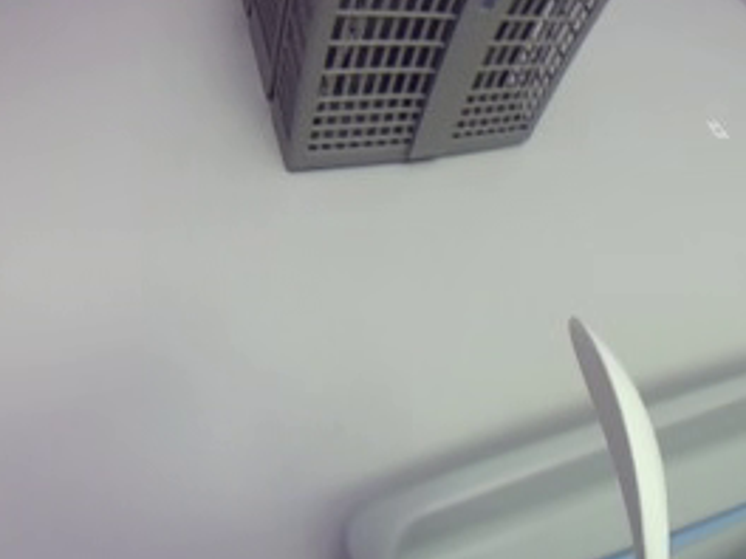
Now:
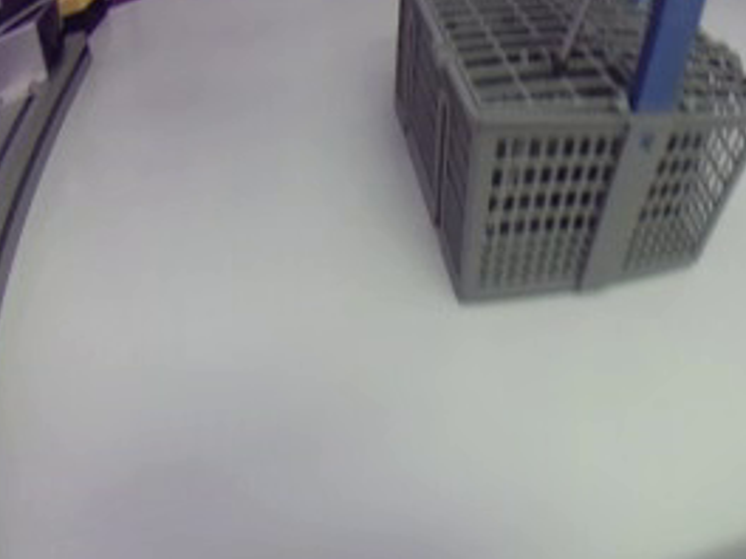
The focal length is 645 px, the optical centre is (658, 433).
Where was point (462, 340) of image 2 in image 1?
[285, 206]
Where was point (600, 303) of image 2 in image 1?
[428, 175]
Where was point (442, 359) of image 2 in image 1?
[263, 223]
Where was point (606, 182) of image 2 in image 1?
[444, 40]
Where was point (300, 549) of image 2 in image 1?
[111, 417]
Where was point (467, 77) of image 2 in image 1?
out of view
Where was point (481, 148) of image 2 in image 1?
out of view
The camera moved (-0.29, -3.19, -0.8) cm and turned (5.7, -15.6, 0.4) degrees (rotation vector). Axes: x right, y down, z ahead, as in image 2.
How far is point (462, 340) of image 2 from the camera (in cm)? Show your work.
Same point in image 1: (285, 206)
Lens distortion: too large to triangulate
Estimated depth: about 30.1 cm
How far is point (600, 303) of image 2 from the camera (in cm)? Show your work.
Same point in image 1: (428, 175)
Lens distortion: too large to triangulate
Estimated depth: about 33.7 cm
